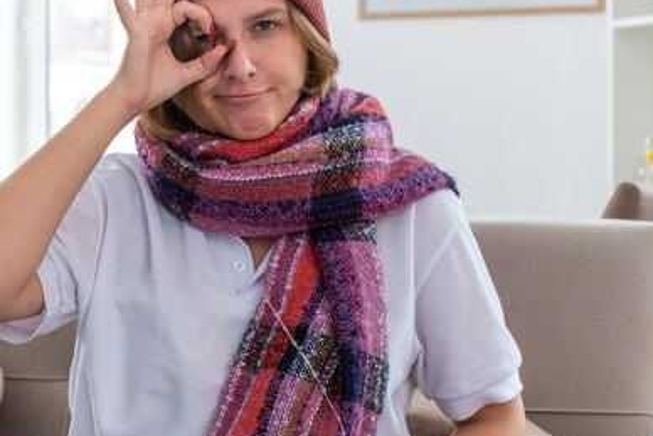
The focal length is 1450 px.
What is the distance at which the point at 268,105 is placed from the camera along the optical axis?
5.19 feet

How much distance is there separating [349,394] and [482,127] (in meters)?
3.24

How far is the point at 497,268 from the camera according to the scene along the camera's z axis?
2.08 m

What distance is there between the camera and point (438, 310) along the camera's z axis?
1.53 metres

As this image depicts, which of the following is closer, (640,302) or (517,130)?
(640,302)

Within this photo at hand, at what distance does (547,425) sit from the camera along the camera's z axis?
6.60 feet

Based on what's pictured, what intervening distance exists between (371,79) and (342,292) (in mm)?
3344

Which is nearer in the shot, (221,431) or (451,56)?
(221,431)

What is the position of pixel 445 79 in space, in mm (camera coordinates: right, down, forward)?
(385, -448, 4717)

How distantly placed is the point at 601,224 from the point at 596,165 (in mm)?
2459

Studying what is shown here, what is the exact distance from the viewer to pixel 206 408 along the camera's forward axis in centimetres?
151

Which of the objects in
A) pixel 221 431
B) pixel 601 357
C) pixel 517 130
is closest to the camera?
pixel 221 431

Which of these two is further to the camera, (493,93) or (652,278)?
(493,93)

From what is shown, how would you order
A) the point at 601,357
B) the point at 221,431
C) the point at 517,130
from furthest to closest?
the point at 517,130 > the point at 601,357 > the point at 221,431

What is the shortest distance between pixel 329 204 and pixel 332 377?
0.61 ft

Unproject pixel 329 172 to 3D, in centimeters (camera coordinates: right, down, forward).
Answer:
(0, -5, 157)

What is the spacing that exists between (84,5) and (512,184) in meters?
1.63

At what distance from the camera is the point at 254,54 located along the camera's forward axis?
156 cm

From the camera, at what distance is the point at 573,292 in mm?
2040

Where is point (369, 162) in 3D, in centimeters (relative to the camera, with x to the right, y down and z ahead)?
(5, -6, 157)

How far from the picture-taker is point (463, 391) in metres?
1.52

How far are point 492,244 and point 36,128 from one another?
3168 mm

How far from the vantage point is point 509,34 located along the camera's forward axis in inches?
183
